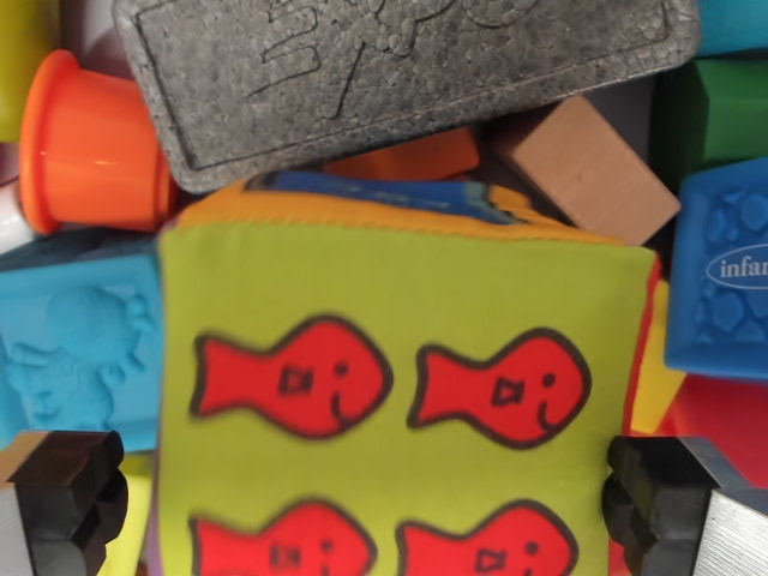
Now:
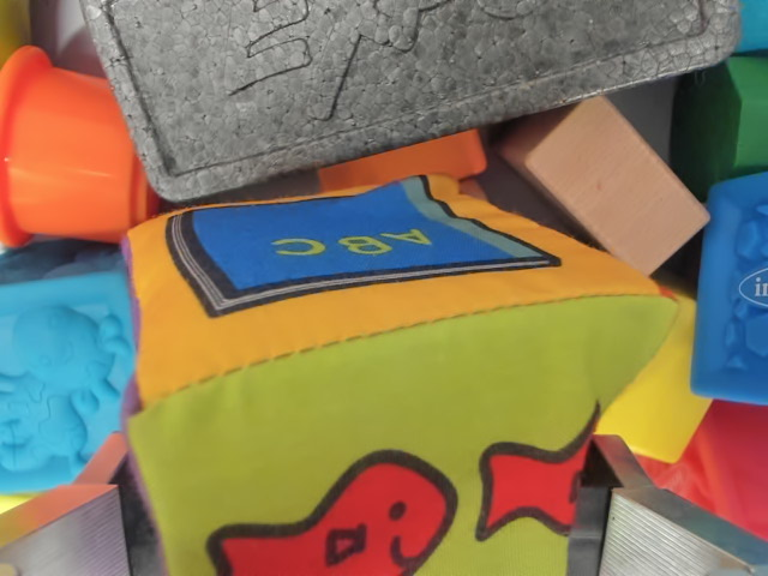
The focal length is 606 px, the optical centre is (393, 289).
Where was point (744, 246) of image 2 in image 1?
[711, 232]
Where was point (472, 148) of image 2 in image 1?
[465, 145]
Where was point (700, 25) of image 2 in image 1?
[664, 32]
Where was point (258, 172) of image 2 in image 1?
[272, 166]
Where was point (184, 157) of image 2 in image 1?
[204, 153]
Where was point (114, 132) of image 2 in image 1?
[140, 130]
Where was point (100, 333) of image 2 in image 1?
[127, 311]
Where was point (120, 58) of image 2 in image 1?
[148, 64]
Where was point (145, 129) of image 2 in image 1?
[170, 127]
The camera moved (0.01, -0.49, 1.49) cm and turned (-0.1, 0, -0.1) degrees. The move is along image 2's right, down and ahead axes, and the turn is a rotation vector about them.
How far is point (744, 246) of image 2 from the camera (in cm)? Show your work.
Match in image 1: (711, 232)
Lens distortion: small
With the camera's turn undone = (711, 232) rotated by (0.1, 0, 0.1) degrees = (711, 231)
Parallax in x = 711 - 744 = -33 px
Pixels from centre = 711 - 393 = 318 px
Depth = (focal length * move right - pixels from centre * move ahead) / parallax = (606 * 0.01 - 318 * 1.49) / (-33) = (6.06 - 473.82) / (-33) = -467.76 / (-33) = 14.2 cm
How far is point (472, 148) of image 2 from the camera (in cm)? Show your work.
Match in image 1: (465, 145)
Lens distortion: small
With the camera's turn undone = (465, 145) rotated by (0.1, 0, 0.1) degrees = (465, 144)
Parallax in x = 465 - 472 = -7 px, too small to triangulate
Depth by eye: about 16.3 cm
